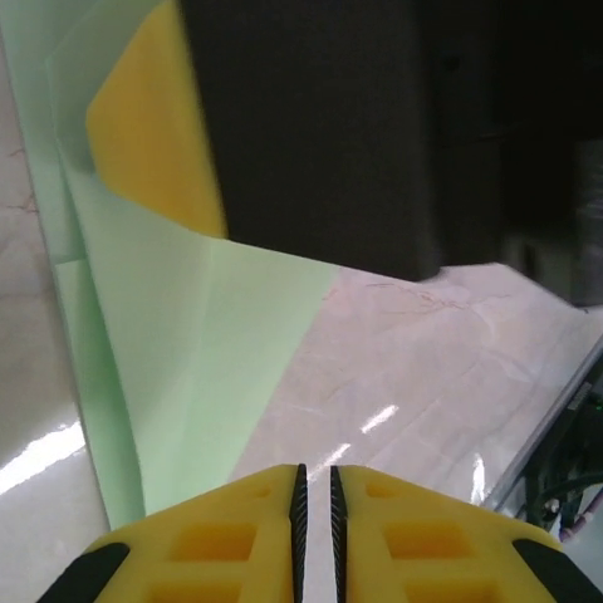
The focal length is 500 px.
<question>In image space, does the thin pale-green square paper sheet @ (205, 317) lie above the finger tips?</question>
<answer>Yes.</answer>
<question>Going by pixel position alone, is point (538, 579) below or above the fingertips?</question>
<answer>Below.</answer>
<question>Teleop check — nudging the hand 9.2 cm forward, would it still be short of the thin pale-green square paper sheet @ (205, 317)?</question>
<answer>No.</answer>
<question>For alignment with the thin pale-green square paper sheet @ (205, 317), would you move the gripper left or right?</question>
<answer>left</answer>
